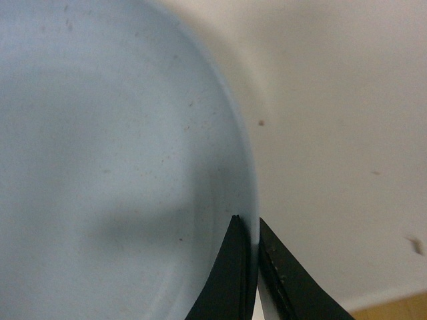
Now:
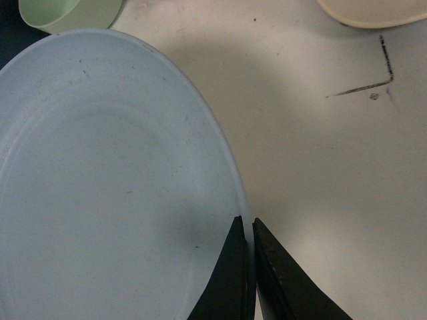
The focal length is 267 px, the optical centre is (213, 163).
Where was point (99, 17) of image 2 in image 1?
out of view
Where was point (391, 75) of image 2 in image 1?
out of view
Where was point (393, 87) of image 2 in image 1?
out of view
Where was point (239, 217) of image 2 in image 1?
on the gripper
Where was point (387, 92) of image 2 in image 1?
out of view
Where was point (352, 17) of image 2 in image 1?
out of view
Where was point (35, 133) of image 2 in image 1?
out of view
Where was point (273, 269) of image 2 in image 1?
on the gripper
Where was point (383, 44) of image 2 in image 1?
out of view
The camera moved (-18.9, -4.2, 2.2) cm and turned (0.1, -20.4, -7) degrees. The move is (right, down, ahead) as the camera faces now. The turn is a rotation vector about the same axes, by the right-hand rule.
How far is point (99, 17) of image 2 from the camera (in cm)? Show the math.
Match in image 1: out of view, so can't triangulate
Depth: about 27.3 cm
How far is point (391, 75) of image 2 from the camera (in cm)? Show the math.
Match in image 1: out of view, so can't triangulate
Depth: about 17.1 cm
